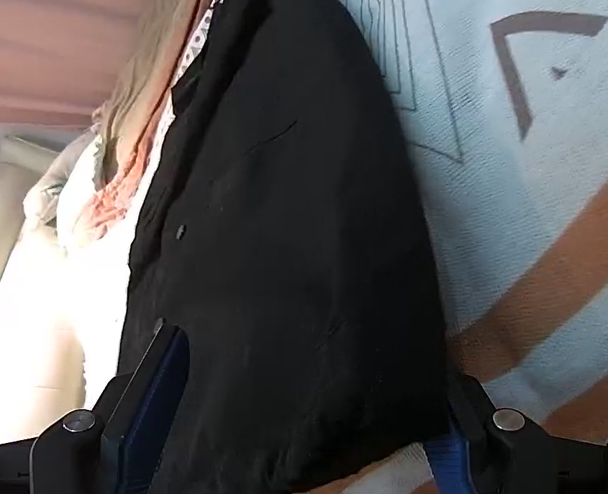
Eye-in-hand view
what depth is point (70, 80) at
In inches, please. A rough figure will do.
Point (70, 80) has a depth from the camera of 67 inches.

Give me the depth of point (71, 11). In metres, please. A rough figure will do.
Along the camera's viewing axis, point (71, 11) is 1.46 metres out.

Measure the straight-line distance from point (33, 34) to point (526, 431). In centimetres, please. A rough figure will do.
A string stretched from point (33, 34) to point (526, 431) would measure 204 centimetres.

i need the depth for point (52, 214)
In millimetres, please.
The estimated depth of point (52, 214) from the camera is 1540 millimetres.

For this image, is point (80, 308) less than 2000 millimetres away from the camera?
yep

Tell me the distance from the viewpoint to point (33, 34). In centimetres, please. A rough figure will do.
Point (33, 34) appears at a camera distance of 149 centimetres.

